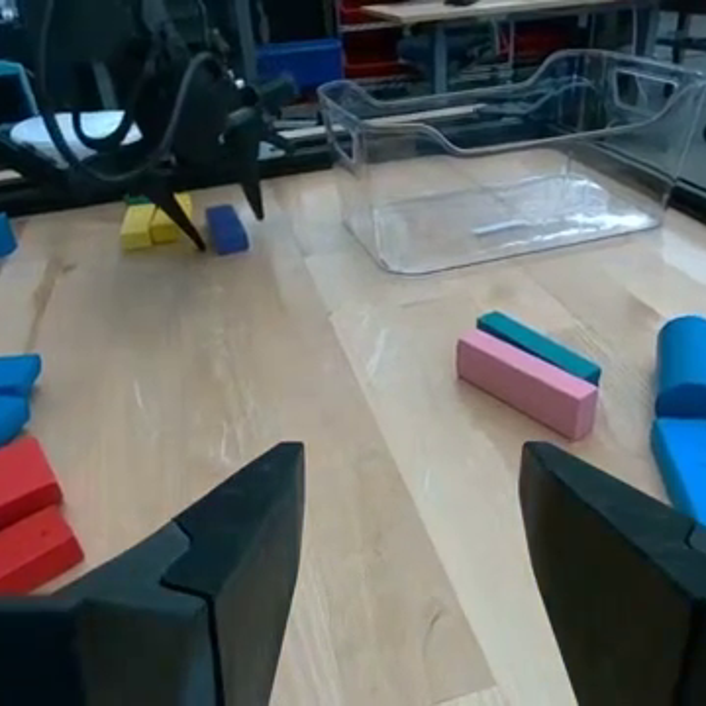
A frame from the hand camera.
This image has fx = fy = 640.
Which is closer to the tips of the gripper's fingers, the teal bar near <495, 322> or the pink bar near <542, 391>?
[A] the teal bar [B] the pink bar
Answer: B
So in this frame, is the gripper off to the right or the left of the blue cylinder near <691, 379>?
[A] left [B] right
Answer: A
